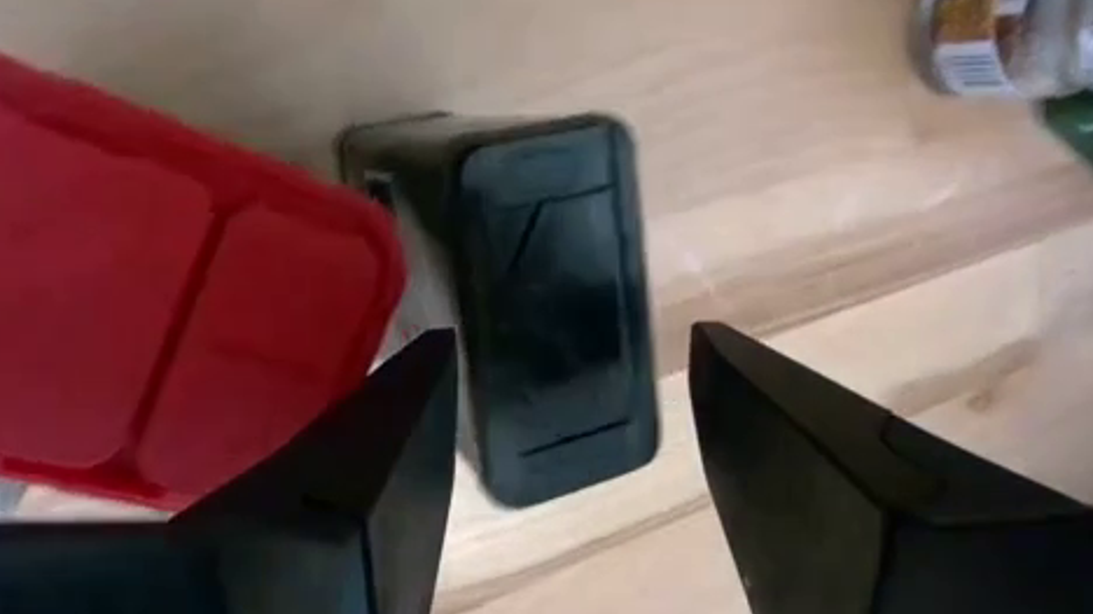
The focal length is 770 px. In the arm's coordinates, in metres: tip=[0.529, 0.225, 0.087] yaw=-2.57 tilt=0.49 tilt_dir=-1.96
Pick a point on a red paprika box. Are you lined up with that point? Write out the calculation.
Red paprika box: at (66, 278)
Where the gripper would land: (561, 349)
Error right in the image ≈ -0.063 m
Error up in the image ≈ 0.013 m
Image right, in the arm's axes = (cos(yaw), sin(yaw)) = (cos(-2.57), sin(-2.57)) = (-0.841, -0.541)
Image up, in the arm's axes = (-sin(yaw), cos(yaw)) = (0.541, -0.841)
Move = error right × image right + error up × image up = -0.063 × (-0.841, -0.541) + 0.013 × (0.541, -0.841) = (0.060, 0.023) m
Target = tip + move = (0.529, 0.225) + (0.060, 0.023) = (0.589, 0.248) m
Distance to move = √(0.060² + 0.023²) = 0.064 m
Lined up (within 0.02 m)? 0.064 ≥ 0.02, so no
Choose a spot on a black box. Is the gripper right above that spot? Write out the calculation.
Black box: at (542, 307)
Where the gripper would land: (561, 349)
Error right in the image ≈ -0.003 m
Error up in the image ≈ 0.007 m
Image right, in the arm's axes = (cos(yaw), sin(yaw)) = (cos(-2.57), sin(-2.57)) = (-0.841, -0.541)
Image up, in the arm's axes = (-sin(yaw), cos(yaw)) = (0.541, -0.841)
Move = error right × image right + error up × image up = -0.003 × (-0.841, -0.541) + 0.007 × (0.541, -0.841) = (0.006, -0.004) m
Target = tip + move = (0.529, 0.225) + (0.006, -0.004) = (0.535, 0.221) m
Distance to move = √(0.006² + (-0.004)²) = 0.007 m
Lined up (within 0.02 m)? 0.007 < 0.02, so yes
